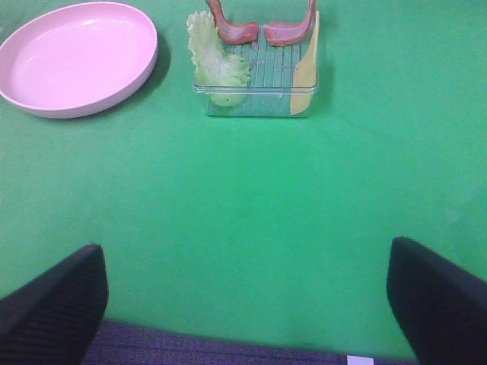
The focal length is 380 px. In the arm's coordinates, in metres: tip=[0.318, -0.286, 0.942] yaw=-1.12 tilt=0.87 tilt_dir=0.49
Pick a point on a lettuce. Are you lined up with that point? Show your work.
Lettuce: pixel (214, 61)
Spot straight below the gripper: (247, 334)
Offset right in the picture ~ -0.036 m
Offset up in the picture ~ 0.298 m
Picture right, in the arm's axes = (cos(yaw), sin(yaw)) = (cos(-1.12), sin(-1.12)) = (0.436, -0.900)
Picture up, in the arm's axes = (-sin(yaw), cos(yaw)) = (0.900, 0.436)
Move = offset right * picture right + offset up * picture up = -0.036 * (0.436, -0.900) + 0.298 * (0.900, 0.436) = (0.253, 0.162) m
Goal = tip + move = (0.318, -0.286) + (0.253, 0.162) = (0.571, -0.124) m
Distance to move = sqrt(0.253**2 + 0.162**2) = 0.300 m
Lined up (within 0.02 m)? 0.300 >= 0.02, so no
